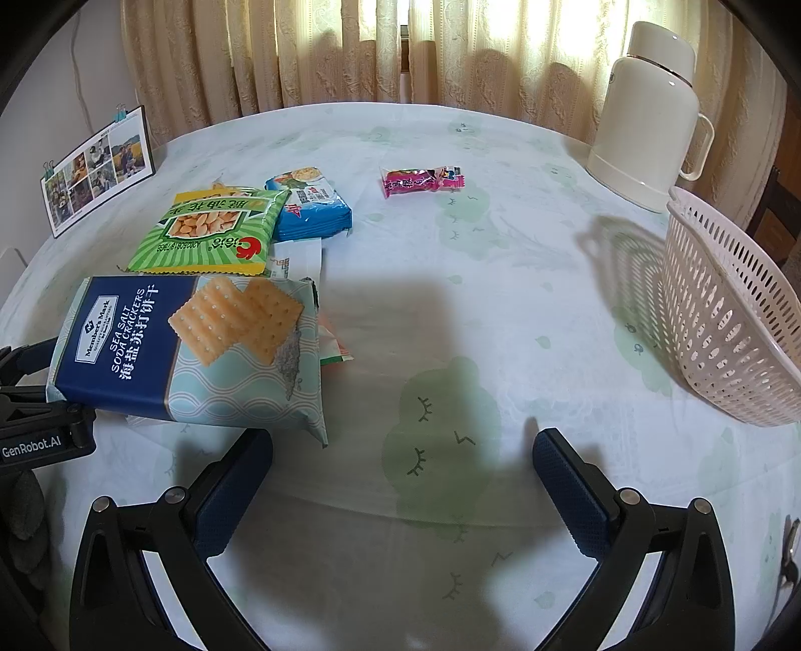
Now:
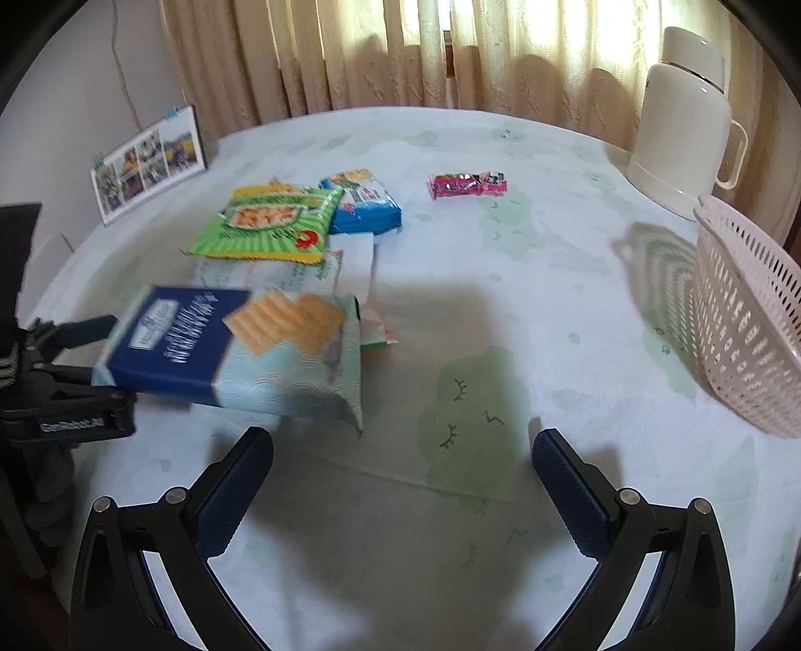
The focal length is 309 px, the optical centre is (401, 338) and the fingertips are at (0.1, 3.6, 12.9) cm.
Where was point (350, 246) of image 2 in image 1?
[296, 253]
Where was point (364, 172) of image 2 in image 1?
[313, 170]
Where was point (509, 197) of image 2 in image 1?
[467, 193]
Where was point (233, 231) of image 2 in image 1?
[171, 242]
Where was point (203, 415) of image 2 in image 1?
[162, 433]
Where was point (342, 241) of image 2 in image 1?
[288, 248]
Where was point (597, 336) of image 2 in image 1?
[568, 337]
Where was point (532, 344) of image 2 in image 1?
[500, 351]
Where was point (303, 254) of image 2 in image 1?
[245, 264]
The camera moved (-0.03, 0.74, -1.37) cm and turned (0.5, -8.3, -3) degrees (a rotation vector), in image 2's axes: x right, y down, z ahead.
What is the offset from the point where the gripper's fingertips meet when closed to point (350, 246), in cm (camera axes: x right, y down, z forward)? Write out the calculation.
Match in image 1: (296, 253)
Lens distortion: small
Corrected for the turn = (296, 253) rotated by (-0.5, 8.3, 3) degrees = (348, 255)
Parallax in y = 255 − 246 = 9 px, too small to triangulate
Depth ≈ 17.3 cm
Right of the camera ≈ -3.0 cm
Down from the camera ≈ -5.4 cm
From the fingertips = (right, down, depth) − fingertips = (-3.0, -5.4, 17.3) − (0.1, 3.6, 12.9) = (-3.1, -9.0, 4.4) cm
If I closed now, would that point be between the fingertips? no
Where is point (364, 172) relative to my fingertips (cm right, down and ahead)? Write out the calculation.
Match in image 1: (313, 170)
Lens distortion: too large to triangulate
Depth ≈ 23.1 cm
Right of the camera ≈ -3.1 cm
Down from the camera ≈ -13.9 cm
From the fingertips = (right, down, depth) − fingertips = (-3.1, -13.9, 23.1) − (0.1, 3.6, 12.9) = (-3.2, -17.5, 10.2) cm
If I closed now, would that point be between the fingertips? no
